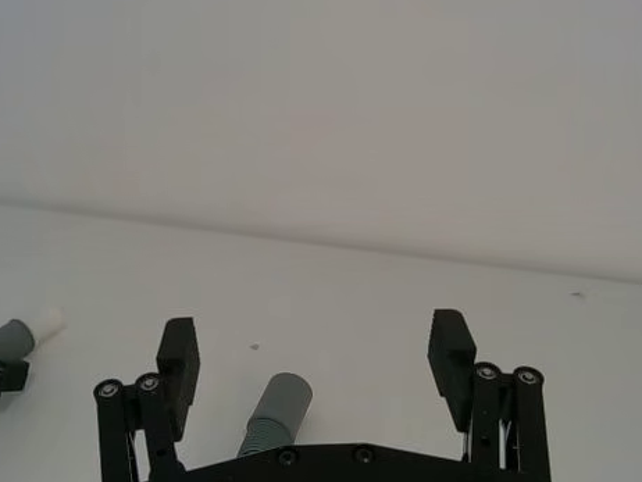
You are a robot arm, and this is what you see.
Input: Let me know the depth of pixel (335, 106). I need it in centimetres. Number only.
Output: 44.7
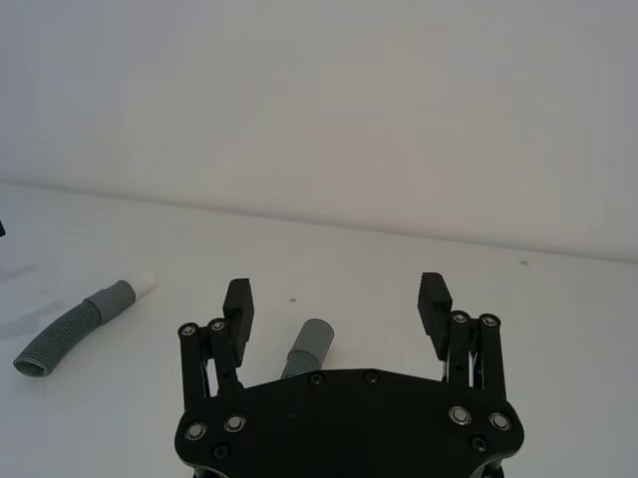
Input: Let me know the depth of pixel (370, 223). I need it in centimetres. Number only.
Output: 51.0
